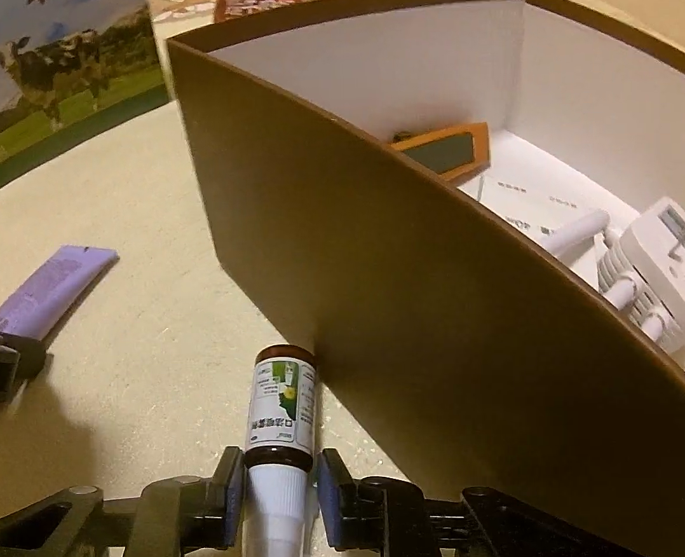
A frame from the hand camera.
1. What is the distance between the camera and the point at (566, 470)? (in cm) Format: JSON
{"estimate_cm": 8.3}
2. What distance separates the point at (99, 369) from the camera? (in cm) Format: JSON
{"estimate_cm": 19.1}
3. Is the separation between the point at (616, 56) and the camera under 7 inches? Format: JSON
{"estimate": false}
